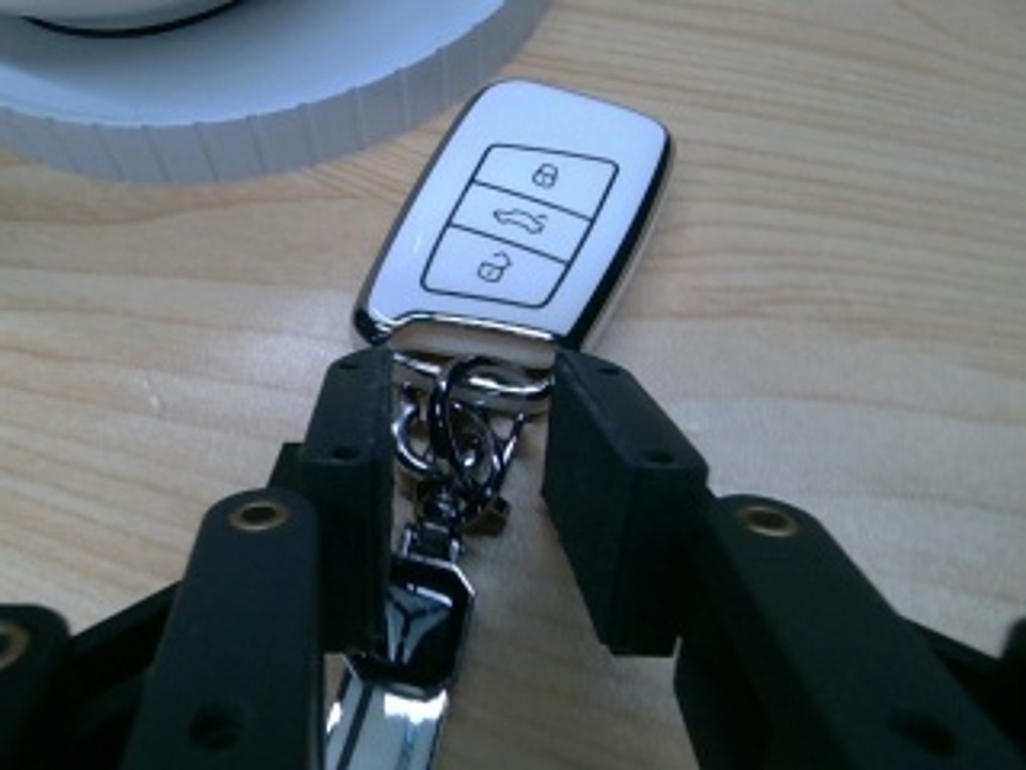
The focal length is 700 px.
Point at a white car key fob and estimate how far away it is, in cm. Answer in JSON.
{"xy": [504, 264], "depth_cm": 11.1}
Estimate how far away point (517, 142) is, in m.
0.12
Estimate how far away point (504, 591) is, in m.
0.10
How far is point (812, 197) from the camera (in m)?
0.14
